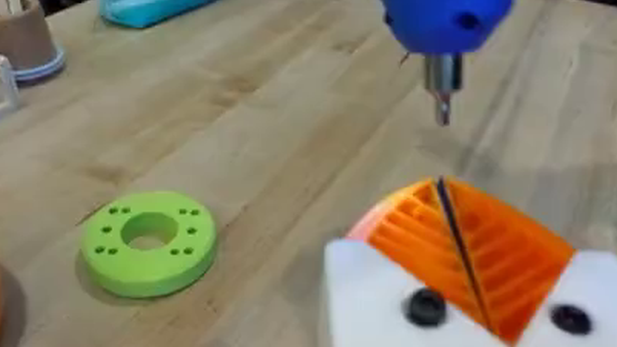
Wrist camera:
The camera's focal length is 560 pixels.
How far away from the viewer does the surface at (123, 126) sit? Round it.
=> About 51 cm
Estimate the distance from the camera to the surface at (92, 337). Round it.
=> About 33 cm
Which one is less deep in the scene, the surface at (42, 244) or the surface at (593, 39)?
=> The surface at (42, 244)
